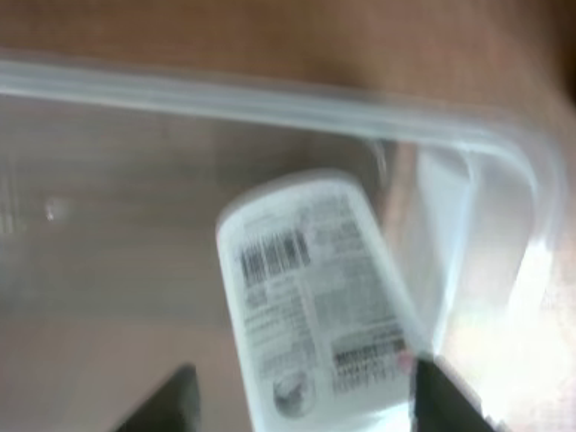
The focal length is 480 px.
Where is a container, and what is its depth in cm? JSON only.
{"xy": [28, 183], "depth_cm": 20.7}
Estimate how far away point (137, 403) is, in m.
0.25
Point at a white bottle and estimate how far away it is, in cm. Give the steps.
Pixel: (328, 342)
Edges: (237, 350), (413, 315)
Size in the image = √((413 − 237)² + (350 − 315)²) = 179 px
Real size ≈ 6.0 cm
Distance = focal length × real size / size in the image = 480 × 6.0 / 179 = 16.1 cm
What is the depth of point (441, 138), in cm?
20.9
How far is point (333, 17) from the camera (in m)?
0.19
